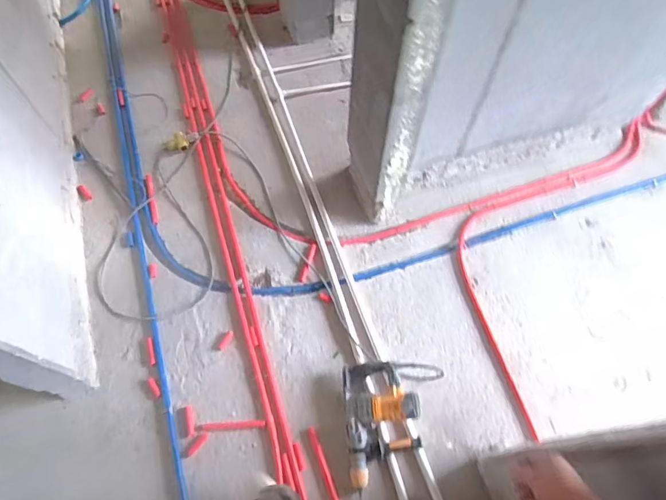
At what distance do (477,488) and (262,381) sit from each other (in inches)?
29.01

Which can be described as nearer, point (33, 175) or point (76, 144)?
point (33, 175)

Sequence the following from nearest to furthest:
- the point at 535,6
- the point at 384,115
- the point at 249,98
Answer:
1. the point at 384,115
2. the point at 535,6
3. the point at 249,98

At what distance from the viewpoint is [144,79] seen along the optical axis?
2.12 m

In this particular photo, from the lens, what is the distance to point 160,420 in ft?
4.66

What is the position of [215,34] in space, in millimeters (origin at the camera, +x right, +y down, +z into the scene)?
(-598, -1093, 2285)

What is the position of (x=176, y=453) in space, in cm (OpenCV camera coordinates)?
(-48.0, 62.3, 137.9)

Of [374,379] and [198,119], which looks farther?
[198,119]

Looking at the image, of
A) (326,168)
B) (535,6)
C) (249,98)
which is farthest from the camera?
(249,98)

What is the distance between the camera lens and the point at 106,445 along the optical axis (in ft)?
4.63

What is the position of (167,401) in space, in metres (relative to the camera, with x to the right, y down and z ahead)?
(-0.532, 0.486, 1.447)

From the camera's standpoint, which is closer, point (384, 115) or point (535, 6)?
point (384, 115)

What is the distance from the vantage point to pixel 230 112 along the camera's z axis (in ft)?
6.67

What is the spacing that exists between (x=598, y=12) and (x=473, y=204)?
30.43 inches

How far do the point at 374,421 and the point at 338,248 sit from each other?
638 millimetres

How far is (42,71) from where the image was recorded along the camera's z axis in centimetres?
186.4

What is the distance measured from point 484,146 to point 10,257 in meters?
1.65

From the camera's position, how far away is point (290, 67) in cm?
226.2

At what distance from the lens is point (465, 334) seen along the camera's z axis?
1.58 metres

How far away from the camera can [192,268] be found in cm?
167.7

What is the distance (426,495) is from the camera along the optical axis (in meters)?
1.34

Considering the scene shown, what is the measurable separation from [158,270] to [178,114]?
760 mm

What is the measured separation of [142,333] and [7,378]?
452 millimetres
